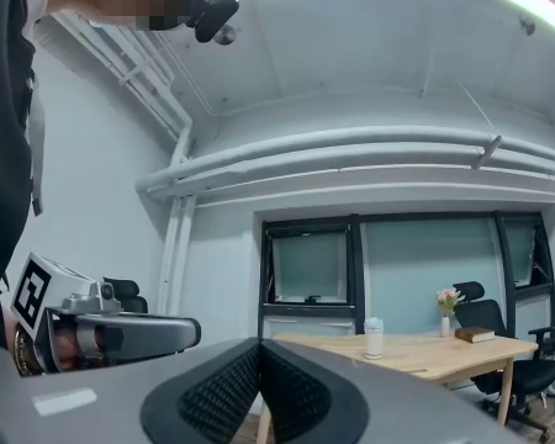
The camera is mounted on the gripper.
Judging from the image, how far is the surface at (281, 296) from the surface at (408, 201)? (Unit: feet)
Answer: Approx. 5.2 feet
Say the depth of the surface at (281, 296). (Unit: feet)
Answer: Approx. 6.5 feet
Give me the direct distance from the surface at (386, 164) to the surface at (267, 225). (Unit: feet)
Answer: Approx. 4.2 feet
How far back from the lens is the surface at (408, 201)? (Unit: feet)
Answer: Approx. 4.9 feet
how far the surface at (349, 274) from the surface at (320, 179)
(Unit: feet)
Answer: Approx. 3.0 feet
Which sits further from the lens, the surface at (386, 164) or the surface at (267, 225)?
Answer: The surface at (267, 225)
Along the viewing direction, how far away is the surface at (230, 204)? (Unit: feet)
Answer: Approx. 6.2 feet
